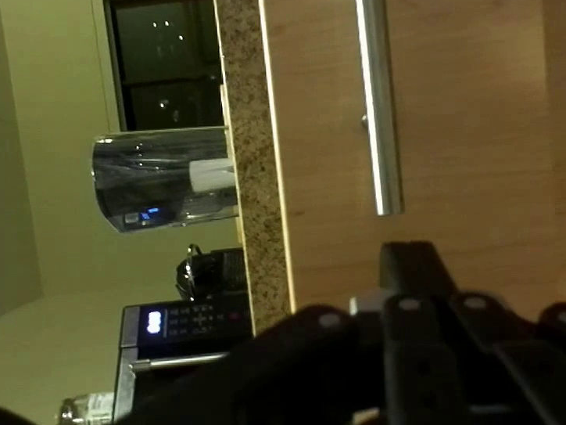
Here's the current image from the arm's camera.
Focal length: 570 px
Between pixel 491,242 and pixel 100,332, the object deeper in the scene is pixel 100,332.
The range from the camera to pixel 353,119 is 0.18 meters.
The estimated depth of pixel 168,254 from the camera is 5.04 meters.
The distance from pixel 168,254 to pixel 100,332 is 1.02 meters.
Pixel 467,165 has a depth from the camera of 0.18 meters.
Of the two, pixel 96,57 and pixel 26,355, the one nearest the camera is pixel 26,355.
